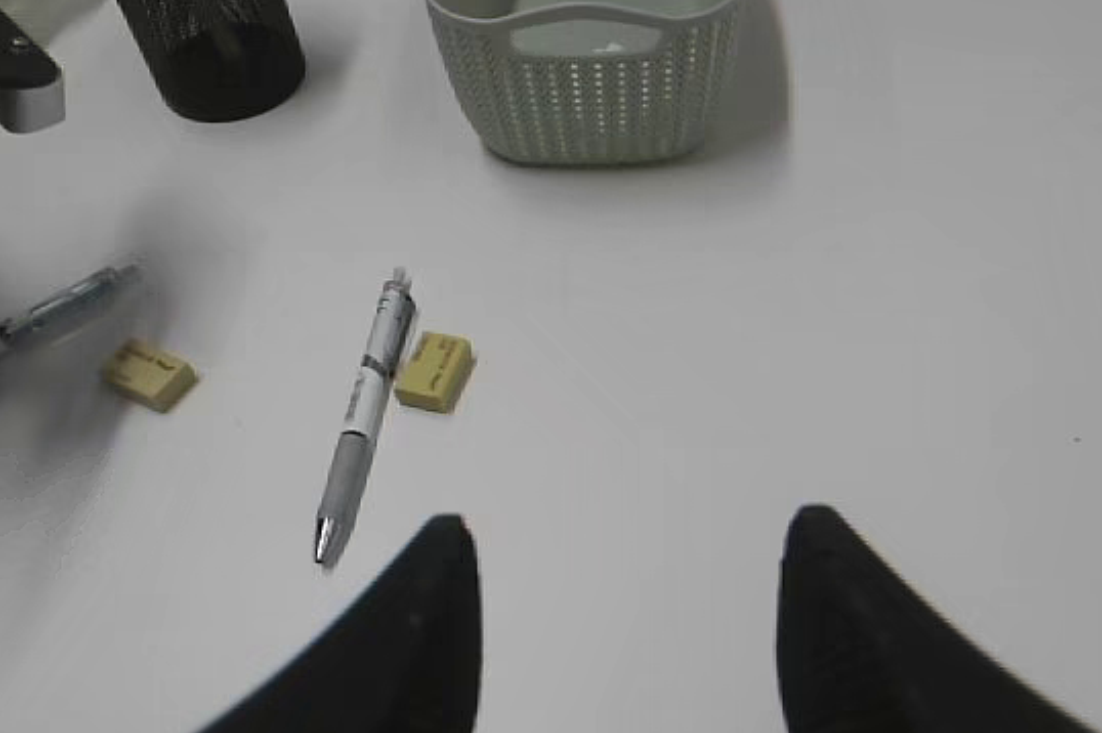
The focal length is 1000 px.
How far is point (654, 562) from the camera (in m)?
0.365
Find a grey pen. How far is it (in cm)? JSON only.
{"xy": [396, 312], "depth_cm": 43.0}
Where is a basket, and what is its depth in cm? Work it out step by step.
Position in the image: (545, 87)
Endpoints: (439, 44), (734, 44)
Size in pixels = 734 - 439 = 295 px
Actual size ≈ 13.1 cm
Depth = focal length × actual size / size in pixels = 1000 × 13.1 / 295 = 44.4 cm
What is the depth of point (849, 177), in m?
0.490
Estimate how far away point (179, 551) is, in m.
0.372
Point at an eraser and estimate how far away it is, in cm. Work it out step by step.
Position in the image: (150, 375)
Endpoints: (113, 357), (182, 392)
Size in pixels = √((182 - 113)² + (392 - 357)²) = 77 px
Actual size ≈ 3.2 cm
Depth = focal length × actual size / size in pixels = 1000 × 3.2 / 77 = 41.6 cm
